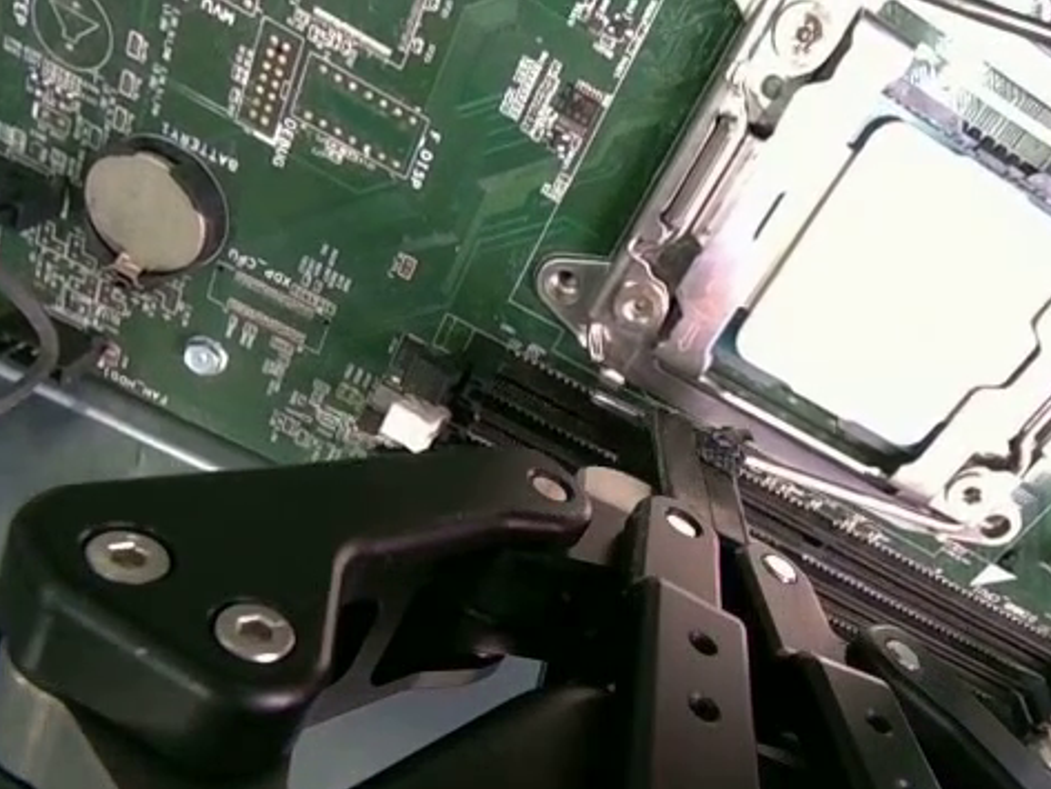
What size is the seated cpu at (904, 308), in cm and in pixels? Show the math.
True span ≈ 4.3 cm
Endpoints: (833, 412), (997, 176)
Apparent span = √((997 − 833)² + (412 − 176)²) = 287 px
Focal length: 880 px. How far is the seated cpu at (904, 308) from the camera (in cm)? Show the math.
Distance = focal length × true span ÷ apparent span = 880 × 4.3 ÷ 287 = 13.2 cm
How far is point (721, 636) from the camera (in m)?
0.10
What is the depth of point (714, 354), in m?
0.15
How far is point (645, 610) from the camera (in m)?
0.09
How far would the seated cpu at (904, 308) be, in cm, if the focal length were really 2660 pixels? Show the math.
Distance = focal length × true span ÷ apparent span = 2660 × 4.3 ÷ 287 = 39.9 cm
